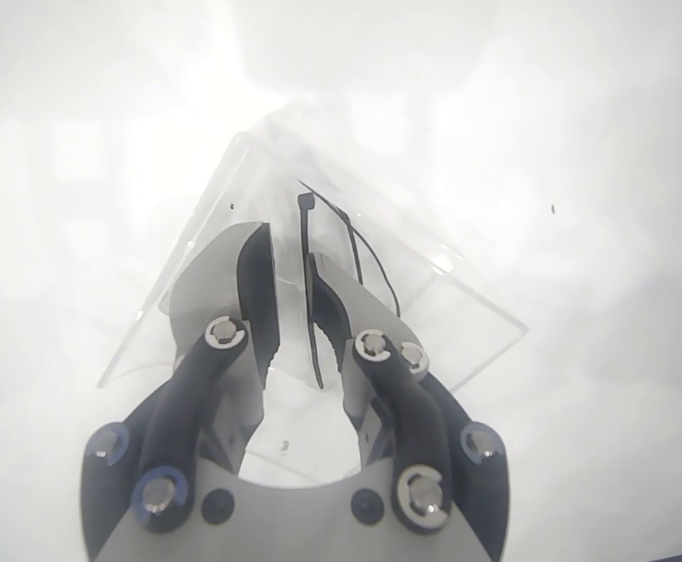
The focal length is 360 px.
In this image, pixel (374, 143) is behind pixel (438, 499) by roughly 2.1 in.
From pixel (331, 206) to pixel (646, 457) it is 9.7 in.
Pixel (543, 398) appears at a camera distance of 7.2 in.
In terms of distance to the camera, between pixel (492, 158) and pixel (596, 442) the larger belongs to pixel (596, 442).
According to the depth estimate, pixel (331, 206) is 4.9 in from the camera.
